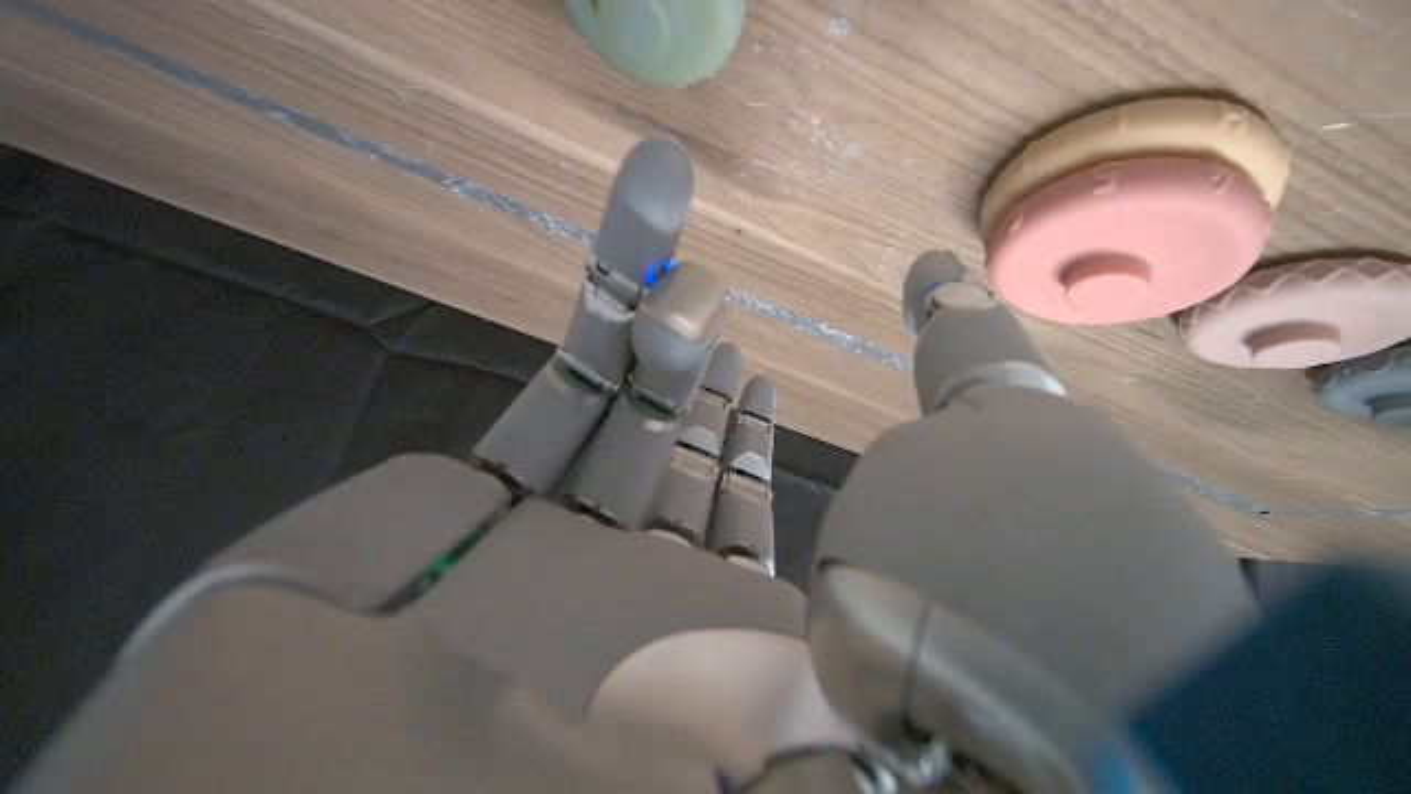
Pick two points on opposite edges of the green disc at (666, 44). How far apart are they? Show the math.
Physical span ≈ 5.0 cm
Edges: (589, 44), (735, 44)
Span in pixels = 735 - 589 = 146 px
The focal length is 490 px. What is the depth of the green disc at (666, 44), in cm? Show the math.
Depth = focal length * physical span / span in pixels = 490 * 5.0 / 146 = 16.8 cm
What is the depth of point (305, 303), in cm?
49.5
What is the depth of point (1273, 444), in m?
0.35
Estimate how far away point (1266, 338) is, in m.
0.23
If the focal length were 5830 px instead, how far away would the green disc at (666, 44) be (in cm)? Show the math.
Depth = focal length * physical span / span in pixels = 5830 * 5.0 / 146 = 199.7 cm
